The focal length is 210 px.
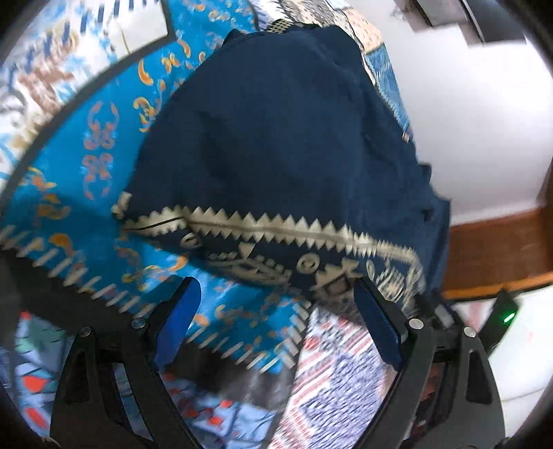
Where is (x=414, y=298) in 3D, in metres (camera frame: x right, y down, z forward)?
(0.166, 0.092, 0.205)

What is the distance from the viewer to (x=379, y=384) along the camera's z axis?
6.14 inches

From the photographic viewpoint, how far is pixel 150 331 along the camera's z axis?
63 millimetres

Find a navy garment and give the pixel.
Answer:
(277, 131)

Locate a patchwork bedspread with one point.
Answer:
(86, 145)

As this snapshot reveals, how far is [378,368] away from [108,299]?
236mm

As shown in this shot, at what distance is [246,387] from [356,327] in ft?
0.372

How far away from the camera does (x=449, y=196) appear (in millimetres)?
1519

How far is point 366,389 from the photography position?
5.62 inches

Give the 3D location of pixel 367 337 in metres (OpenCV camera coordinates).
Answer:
(0.086, 0.110, 0.169)

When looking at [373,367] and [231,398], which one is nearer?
[231,398]

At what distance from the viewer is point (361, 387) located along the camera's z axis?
14.1cm

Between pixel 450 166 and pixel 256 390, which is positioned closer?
pixel 256 390

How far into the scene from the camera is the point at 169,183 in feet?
0.311

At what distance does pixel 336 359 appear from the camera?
0.143 metres

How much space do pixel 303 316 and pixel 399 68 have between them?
1449mm

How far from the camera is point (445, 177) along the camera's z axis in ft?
4.541

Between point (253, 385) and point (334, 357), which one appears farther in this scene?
point (334, 357)
